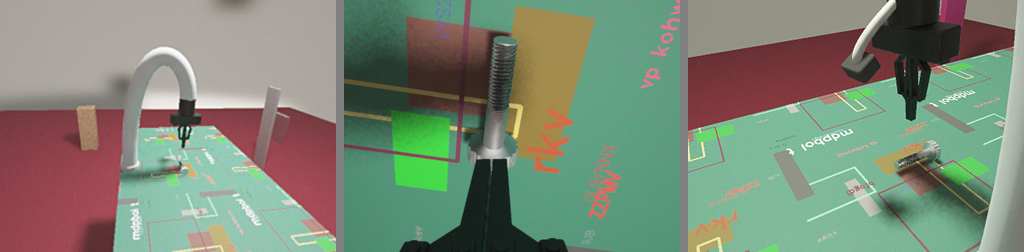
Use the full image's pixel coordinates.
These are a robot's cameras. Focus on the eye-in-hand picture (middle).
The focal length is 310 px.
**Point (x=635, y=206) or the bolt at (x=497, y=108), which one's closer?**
the bolt at (x=497, y=108)

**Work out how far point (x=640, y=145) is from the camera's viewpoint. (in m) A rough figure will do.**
about 0.26 m

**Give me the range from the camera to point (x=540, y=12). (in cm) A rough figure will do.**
about 20 cm

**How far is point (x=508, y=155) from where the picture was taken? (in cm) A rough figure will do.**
about 23 cm

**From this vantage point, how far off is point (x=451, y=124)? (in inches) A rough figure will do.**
about 10 in

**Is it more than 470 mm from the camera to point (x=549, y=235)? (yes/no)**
no

